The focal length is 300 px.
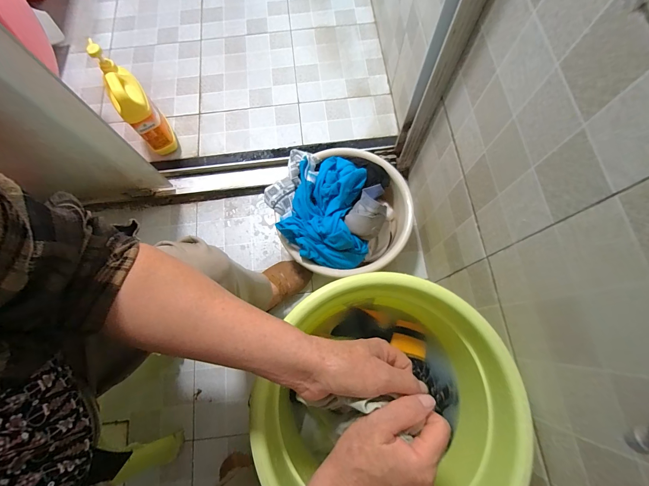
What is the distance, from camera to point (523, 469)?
36.3 centimetres

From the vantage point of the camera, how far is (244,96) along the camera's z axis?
91.7cm

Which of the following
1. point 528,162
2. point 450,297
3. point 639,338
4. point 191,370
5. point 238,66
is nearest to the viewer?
point 639,338

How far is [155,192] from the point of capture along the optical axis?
80.2cm

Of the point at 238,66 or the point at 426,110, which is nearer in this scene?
the point at 426,110

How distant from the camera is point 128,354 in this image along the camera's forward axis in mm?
355

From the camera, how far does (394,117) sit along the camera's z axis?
877 mm

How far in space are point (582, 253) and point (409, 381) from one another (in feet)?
0.73

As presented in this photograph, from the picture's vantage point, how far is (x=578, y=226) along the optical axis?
0.30m

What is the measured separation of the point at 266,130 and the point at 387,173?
39.7cm

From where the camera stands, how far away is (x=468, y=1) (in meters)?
0.41

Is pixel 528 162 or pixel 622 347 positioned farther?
pixel 528 162

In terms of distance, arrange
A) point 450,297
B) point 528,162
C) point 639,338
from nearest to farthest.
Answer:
1. point 639,338
2. point 528,162
3. point 450,297

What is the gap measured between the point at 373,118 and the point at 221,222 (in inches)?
21.04

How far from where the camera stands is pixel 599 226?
27.9cm

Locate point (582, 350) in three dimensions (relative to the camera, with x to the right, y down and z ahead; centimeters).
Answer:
(27.1, 11.3, 31.1)

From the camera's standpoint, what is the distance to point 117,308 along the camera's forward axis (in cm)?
24.7

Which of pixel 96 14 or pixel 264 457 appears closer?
pixel 264 457

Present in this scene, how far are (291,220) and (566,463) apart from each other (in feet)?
1.86

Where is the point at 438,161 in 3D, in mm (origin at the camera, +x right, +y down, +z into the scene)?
(237, -170, 611)

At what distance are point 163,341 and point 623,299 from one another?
0.41 metres

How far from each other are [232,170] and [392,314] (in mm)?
572

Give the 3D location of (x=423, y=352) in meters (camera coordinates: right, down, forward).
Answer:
(0.184, 0.202, 0.549)
